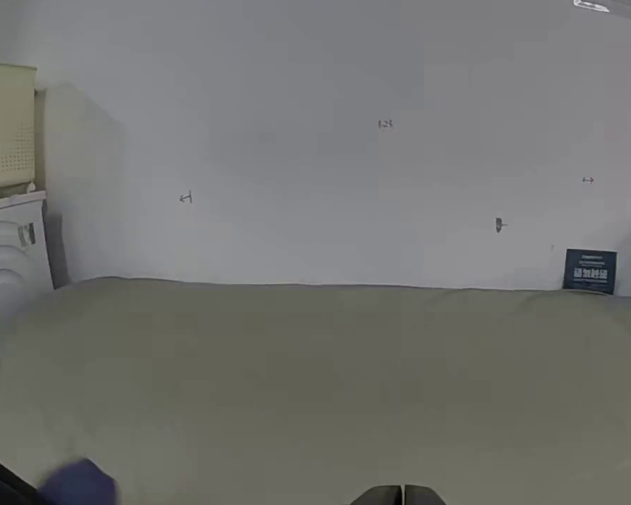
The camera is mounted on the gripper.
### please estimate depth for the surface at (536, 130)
100.0 cm

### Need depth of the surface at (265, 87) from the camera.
116.9 cm

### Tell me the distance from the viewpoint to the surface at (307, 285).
119.9 cm

